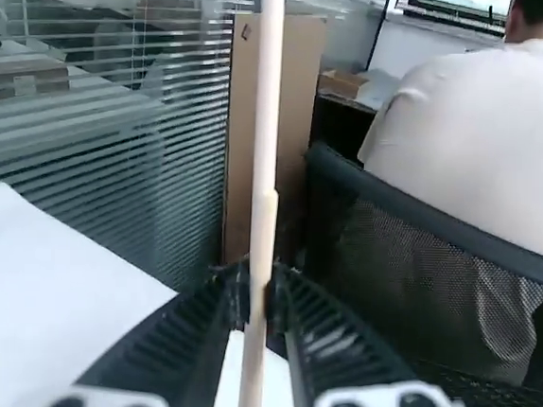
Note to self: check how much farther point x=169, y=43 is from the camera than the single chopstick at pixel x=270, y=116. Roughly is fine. Approximately 802 mm.
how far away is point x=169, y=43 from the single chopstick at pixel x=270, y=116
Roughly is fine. Approximately 891 mm.
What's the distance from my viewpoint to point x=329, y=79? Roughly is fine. Approximately 1676 mm.
